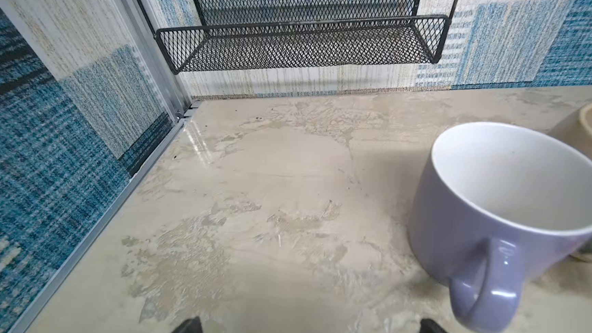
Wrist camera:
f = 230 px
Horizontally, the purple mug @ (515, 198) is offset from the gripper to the right.
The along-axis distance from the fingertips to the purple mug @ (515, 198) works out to 3.4 inches.
